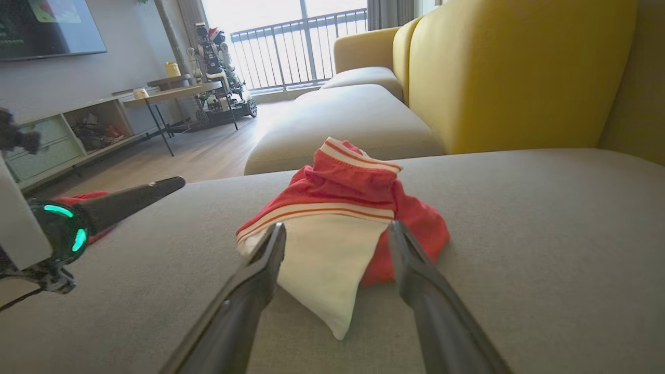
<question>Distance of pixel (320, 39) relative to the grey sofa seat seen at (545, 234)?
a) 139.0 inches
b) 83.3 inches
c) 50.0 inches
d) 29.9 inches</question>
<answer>a</answer>
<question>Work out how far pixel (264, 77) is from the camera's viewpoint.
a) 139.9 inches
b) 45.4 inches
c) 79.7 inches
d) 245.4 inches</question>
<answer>a</answer>
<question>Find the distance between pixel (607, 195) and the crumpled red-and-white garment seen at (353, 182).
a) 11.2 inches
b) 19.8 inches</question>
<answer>a</answer>
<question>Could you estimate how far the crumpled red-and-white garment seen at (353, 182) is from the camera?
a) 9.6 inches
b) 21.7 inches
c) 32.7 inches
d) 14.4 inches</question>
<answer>a</answer>
